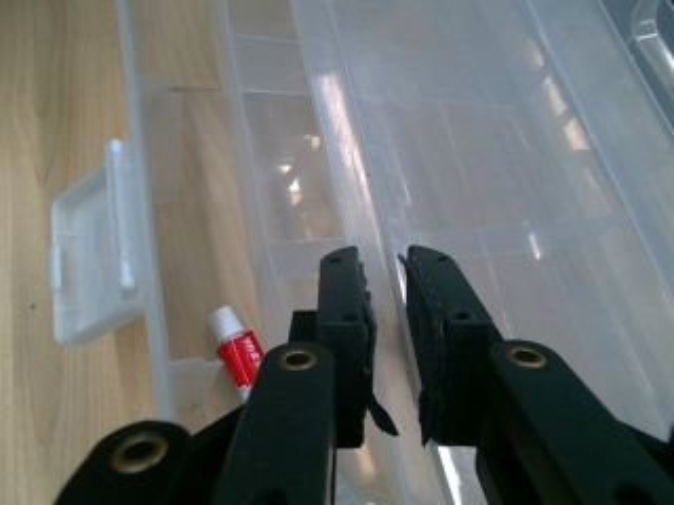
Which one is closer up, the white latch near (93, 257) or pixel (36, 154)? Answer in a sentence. Comparing how far the white latch near (93, 257) and pixel (36, 154) are from the camera, the nearer is the white latch near (93, 257).
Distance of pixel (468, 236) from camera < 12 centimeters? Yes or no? no
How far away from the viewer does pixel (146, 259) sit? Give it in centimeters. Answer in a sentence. From the viewpoint of this photo, pixel (146, 259) is 16.0 centimeters away.
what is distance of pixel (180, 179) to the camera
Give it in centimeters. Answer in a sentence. The camera sees pixel (180, 179) at a depth of 29.0 centimeters.
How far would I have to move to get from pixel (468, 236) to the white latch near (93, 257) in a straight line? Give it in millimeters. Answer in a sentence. The estimated distance from the white latch near (93, 257) to pixel (468, 236) is 166 millimeters.
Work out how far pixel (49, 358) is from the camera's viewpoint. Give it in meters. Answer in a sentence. From where the picture was taken, pixel (49, 358) is about 0.225 meters away.
